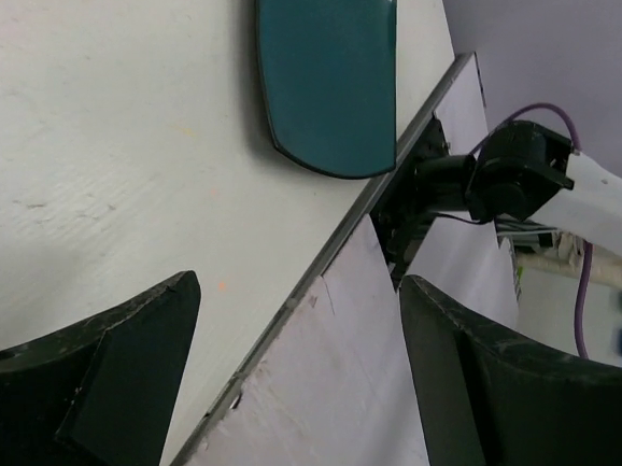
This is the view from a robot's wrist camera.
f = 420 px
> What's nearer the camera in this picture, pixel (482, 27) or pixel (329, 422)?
pixel (329, 422)
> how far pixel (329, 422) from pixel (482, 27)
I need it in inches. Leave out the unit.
22.4
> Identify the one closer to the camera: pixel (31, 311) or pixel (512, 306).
pixel (31, 311)
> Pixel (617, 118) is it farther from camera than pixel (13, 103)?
Yes
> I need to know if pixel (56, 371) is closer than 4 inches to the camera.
Yes
